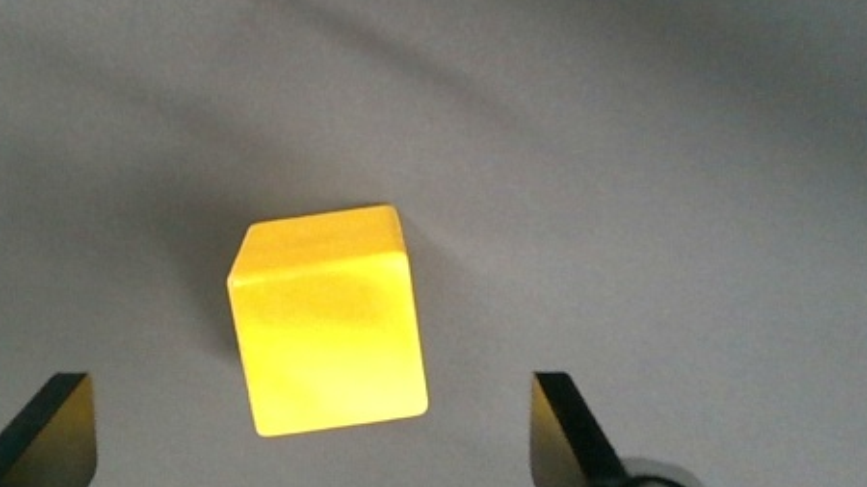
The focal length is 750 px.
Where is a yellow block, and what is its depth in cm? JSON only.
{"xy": [326, 322], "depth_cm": 20.7}
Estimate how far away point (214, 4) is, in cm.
23.9
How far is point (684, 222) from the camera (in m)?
0.26
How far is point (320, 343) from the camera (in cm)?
20.8
